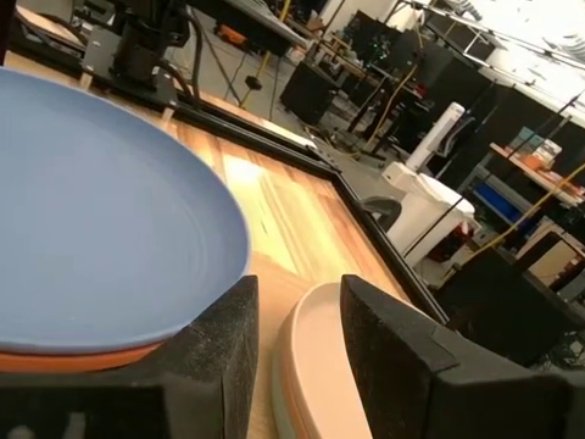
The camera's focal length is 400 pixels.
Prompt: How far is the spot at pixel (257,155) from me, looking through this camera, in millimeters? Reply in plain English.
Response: In camera coordinates, the spot at pixel (257,155) has a depth of 601 mm.

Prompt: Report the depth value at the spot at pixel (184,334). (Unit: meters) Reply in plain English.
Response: The camera sees the spot at pixel (184,334) at a depth of 0.069 m.

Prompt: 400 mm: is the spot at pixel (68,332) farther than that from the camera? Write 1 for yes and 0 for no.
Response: 0

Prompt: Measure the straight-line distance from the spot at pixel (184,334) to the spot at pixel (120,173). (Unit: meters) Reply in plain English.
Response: A string stretched from the spot at pixel (184,334) to the spot at pixel (120,173) would measure 0.241 m.

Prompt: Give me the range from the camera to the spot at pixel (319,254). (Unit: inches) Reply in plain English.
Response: The camera is separated from the spot at pixel (319,254) by 18.0 in.

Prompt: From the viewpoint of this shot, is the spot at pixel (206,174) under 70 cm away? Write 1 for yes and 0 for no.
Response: 1

